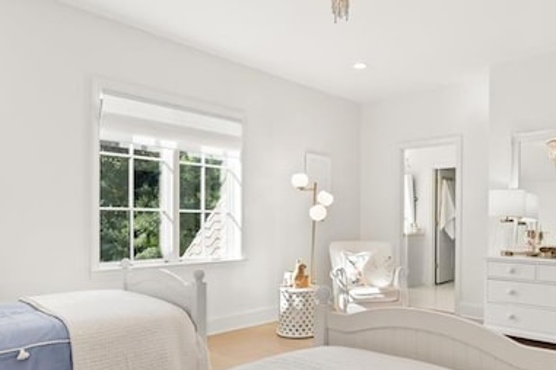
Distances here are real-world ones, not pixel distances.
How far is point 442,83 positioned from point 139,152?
3336 millimetres

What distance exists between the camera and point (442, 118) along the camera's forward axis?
5063 mm

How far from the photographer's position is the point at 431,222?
692cm

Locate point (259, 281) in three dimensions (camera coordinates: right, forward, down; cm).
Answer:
(-18, 461, 103)

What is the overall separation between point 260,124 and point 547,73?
285cm

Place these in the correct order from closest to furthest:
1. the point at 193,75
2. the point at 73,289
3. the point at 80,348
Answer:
the point at 80,348 < the point at 73,289 < the point at 193,75

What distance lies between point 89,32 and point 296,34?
5.20 ft

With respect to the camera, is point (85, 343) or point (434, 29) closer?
point (85, 343)

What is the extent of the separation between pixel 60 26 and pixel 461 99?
3.92m

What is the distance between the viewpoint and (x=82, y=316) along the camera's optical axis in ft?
7.84

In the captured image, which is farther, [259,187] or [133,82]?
[259,187]

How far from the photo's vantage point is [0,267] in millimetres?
3128

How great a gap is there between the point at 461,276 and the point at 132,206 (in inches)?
137

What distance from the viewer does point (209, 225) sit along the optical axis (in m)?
4.39

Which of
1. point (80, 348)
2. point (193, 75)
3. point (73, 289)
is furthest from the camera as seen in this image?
point (193, 75)

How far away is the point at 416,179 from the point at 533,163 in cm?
312

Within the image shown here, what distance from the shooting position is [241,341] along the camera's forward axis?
3.93 meters

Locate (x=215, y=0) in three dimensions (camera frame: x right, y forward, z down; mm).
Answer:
(-422, 3313, -1300)

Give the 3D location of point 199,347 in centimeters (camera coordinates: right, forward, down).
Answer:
(-45, 259, 96)

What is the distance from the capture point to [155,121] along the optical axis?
3939 millimetres

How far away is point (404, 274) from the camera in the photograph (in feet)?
14.6

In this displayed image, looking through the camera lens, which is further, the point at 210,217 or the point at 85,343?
the point at 210,217

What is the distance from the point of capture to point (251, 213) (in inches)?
181
